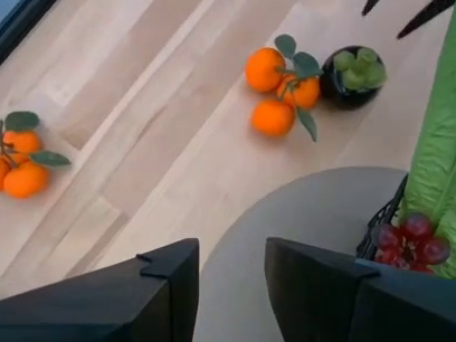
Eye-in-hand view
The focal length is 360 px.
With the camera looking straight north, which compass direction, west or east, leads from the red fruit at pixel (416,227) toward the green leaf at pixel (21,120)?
West.
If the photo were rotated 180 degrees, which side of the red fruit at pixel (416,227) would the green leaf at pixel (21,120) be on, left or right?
Right.
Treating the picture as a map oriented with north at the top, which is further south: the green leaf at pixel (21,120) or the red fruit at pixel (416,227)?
The red fruit.
